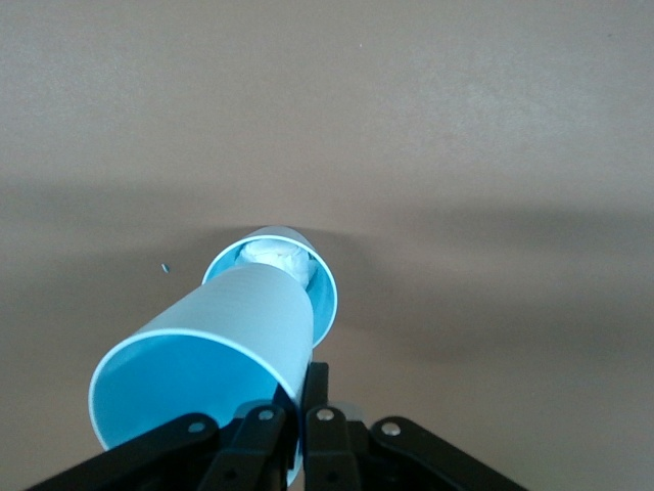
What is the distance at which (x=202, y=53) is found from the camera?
0.262 meters

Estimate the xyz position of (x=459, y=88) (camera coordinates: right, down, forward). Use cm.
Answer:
(9.1, -11.4, 27.9)

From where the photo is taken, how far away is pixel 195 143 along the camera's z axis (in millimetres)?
276

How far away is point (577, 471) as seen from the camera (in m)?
0.374

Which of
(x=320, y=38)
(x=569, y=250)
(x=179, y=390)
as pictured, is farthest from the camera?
(x=569, y=250)

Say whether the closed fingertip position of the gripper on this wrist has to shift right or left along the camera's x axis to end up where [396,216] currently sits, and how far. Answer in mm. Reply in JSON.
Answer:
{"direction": "right", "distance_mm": 61}

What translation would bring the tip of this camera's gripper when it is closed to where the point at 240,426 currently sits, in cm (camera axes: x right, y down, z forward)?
(-1.5, -1.2, -5.1)

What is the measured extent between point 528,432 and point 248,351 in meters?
0.342

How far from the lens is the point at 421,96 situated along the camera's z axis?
279 millimetres

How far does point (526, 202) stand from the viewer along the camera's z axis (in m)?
0.304

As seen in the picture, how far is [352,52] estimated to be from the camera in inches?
10.57

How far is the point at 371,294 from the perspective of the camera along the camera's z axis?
1.027 feet

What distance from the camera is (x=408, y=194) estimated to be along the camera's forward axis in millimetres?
295

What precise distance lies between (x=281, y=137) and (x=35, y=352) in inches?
9.97

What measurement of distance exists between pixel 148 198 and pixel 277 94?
0.118 meters

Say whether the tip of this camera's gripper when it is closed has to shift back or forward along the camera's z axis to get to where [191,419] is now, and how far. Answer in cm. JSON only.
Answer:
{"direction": "back", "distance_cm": 5.2}

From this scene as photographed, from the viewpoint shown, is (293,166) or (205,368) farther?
(293,166)

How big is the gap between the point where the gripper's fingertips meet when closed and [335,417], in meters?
0.050

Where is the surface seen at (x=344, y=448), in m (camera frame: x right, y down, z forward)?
(0.004, 0.049, 0.097)

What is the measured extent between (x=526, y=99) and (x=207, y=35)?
227 mm

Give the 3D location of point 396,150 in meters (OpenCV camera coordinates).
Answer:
(0.048, -0.072, 0.287)

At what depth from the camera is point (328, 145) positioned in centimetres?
28.3

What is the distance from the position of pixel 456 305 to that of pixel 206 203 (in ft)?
0.688

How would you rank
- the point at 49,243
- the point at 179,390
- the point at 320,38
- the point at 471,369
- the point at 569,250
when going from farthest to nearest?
the point at 471,369 > the point at 569,250 > the point at 49,243 > the point at 320,38 > the point at 179,390

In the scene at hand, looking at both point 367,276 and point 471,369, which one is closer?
point 367,276

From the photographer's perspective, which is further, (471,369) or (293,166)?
(471,369)

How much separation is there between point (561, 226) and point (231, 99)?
0.877 ft
